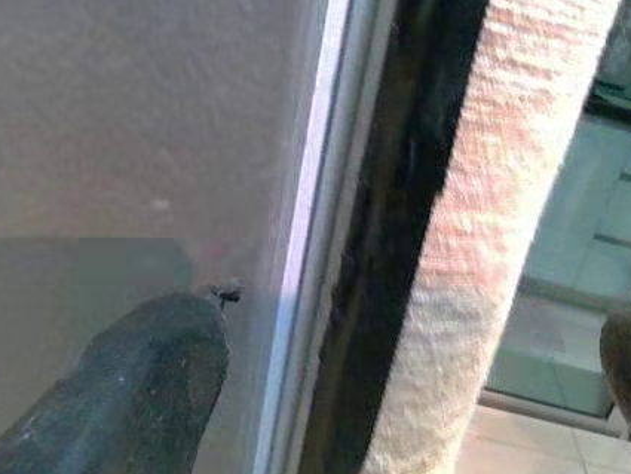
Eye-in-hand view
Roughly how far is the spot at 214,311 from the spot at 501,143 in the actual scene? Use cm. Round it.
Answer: 5 centimetres
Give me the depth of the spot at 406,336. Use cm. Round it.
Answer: 11 centimetres
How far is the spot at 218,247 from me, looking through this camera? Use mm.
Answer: 110 millimetres
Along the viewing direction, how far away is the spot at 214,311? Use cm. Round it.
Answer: 10 centimetres
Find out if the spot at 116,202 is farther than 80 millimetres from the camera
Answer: yes
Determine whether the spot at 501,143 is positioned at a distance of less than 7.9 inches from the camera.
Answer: yes
